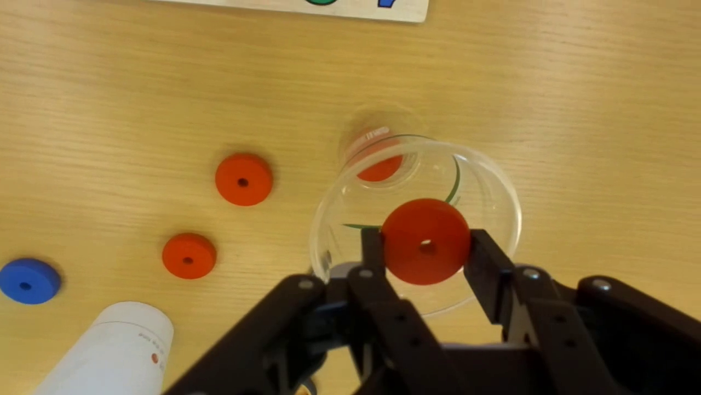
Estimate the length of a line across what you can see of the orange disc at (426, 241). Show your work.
True size ≈ 3.6 cm
Edges: (422, 198), (431, 284)
Apparent size = √((431 - 422)² + (284 - 198)²) = 86 px
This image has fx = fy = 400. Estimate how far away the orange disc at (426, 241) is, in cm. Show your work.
Distance = focal length × true size / apparent size = 400 × 3.6 / 86 = 16.7 cm
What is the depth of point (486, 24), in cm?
24.0
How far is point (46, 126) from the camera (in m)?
0.248
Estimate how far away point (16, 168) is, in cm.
26.0
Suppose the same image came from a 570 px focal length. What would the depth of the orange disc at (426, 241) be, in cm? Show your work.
Distance = focal length × true size / apparent size = 570 × 3.6 / 86 = 23.9 cm
